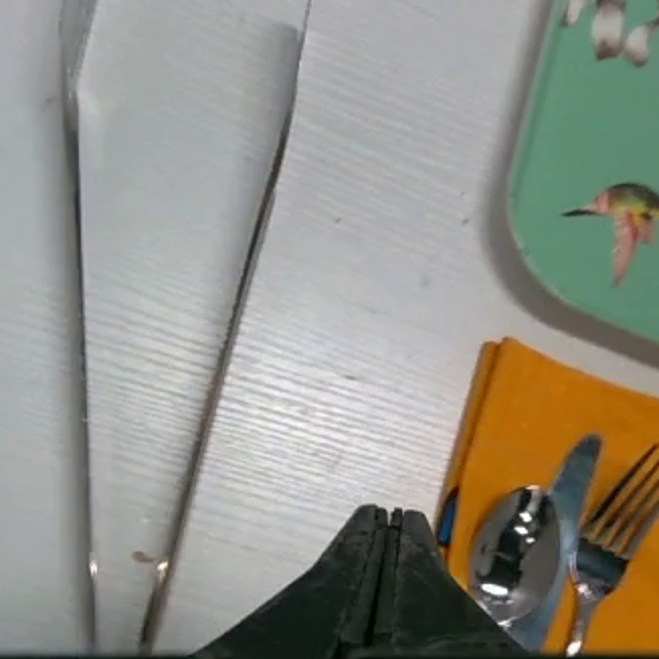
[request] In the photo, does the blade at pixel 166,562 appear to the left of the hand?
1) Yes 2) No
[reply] 1
